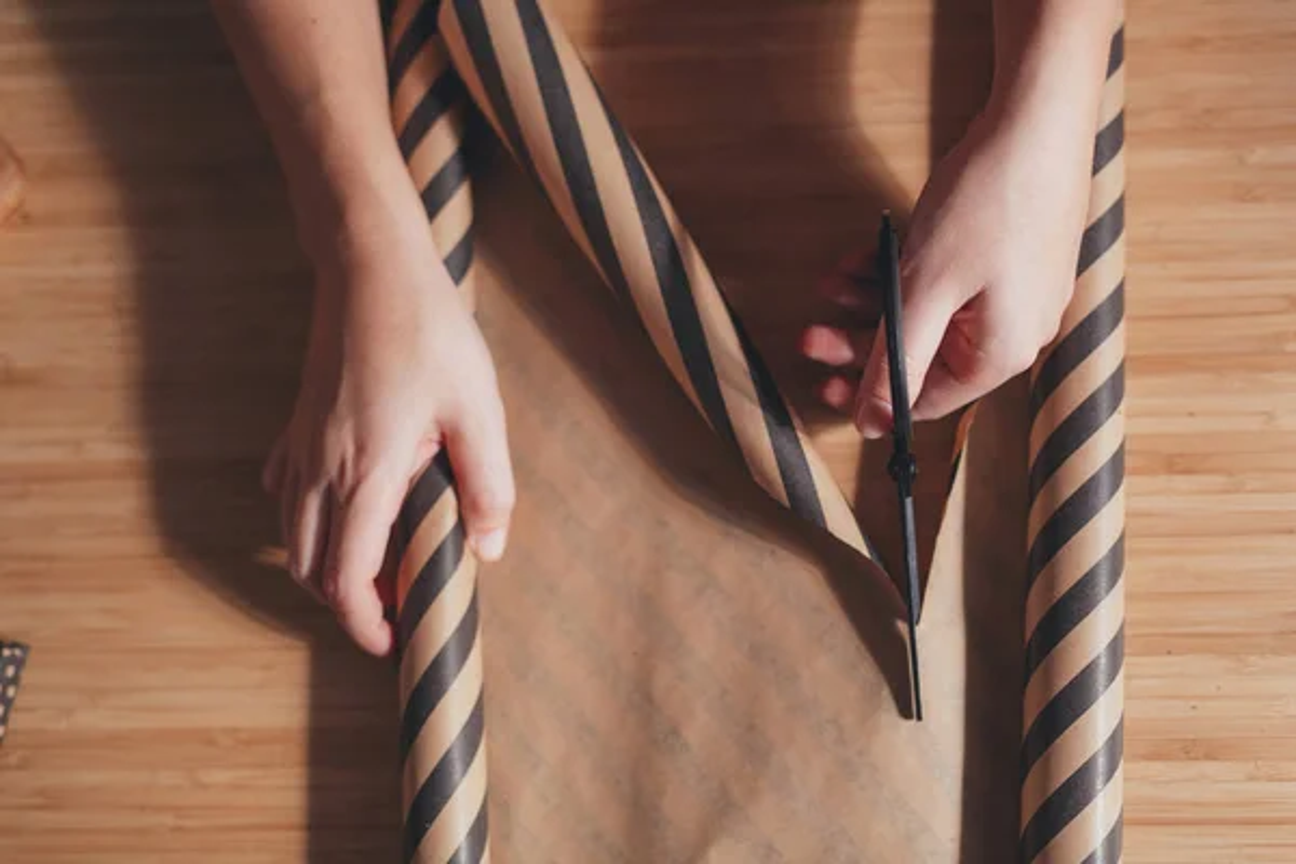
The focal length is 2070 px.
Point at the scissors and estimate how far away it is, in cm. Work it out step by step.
Location: (899, 428)
Edge pixels: (886, 212), (921, 718)
Apparent span = sqrt((921 - 886)**2 + (718 - 212)**2) = 507 px
Real span ~ 20.0 cm
Distance = focal length * real span / apparent span = 2070 * 20.0 / 507 = 81.7 cm
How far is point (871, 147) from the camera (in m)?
0.923
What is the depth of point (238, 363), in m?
0.941
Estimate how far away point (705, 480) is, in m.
0.903
